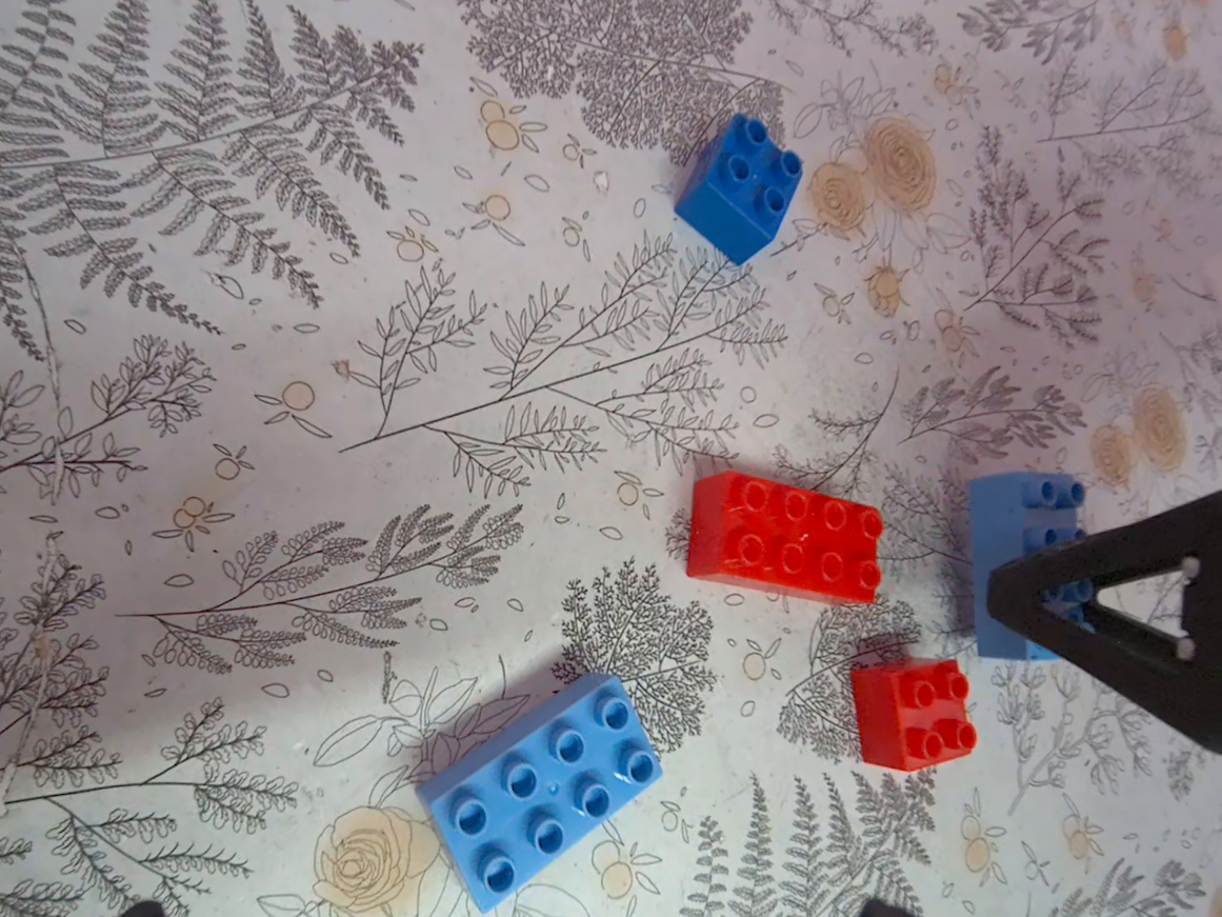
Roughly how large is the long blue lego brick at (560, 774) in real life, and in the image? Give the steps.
Actual size ≈ 6.2 cm
Endpoints: (450, 851), (639, 720)
Apparent size = sqrt((639 - 450)^2 + (851 - 720)^2) = 230 px
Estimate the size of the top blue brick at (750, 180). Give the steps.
Actual size ≈ 3.9 cm
Endpoints: (702, 235), (779, 148)
Apparent size = sqrt((779 - 702)^2 + (235 - 148)^2) = 116 px
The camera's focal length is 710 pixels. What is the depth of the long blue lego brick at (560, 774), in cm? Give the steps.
Distance = focal length * actual size / apparent size = 710 * 6.2 / 230 = 19.1 cm
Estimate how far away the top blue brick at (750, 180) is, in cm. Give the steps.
Distance = focal length * actual size / apparent size = 710 * 3.9 / 116 = 23.9 cm
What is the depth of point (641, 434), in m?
0.241
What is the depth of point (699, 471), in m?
0.247
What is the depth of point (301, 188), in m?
0.209
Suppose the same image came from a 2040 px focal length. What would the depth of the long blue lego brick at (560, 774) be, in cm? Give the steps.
Distance = focal length * actual size / apparent size = 2040 * 6.2 / 230 = 55.0 cm
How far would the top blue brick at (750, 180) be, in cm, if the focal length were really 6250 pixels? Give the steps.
Distance = focal length * actual size / apparent size = 6250 * 3.9 / 116 = 210.1 cm
